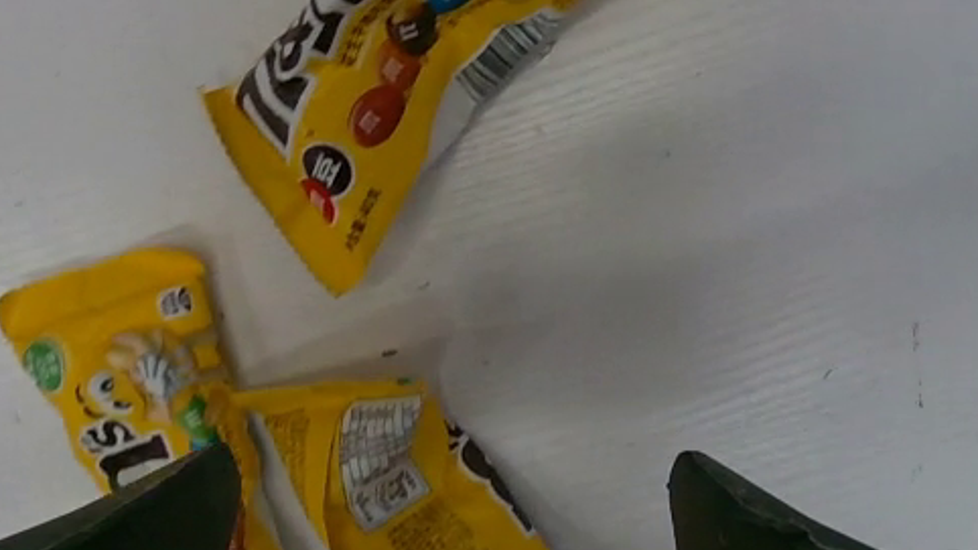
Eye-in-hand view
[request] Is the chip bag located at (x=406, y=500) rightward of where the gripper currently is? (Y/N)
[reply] N
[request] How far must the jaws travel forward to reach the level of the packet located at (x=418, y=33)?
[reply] 90 millimeters
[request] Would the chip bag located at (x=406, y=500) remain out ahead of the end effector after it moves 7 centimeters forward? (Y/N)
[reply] N
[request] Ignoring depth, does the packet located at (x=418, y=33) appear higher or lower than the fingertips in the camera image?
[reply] higher
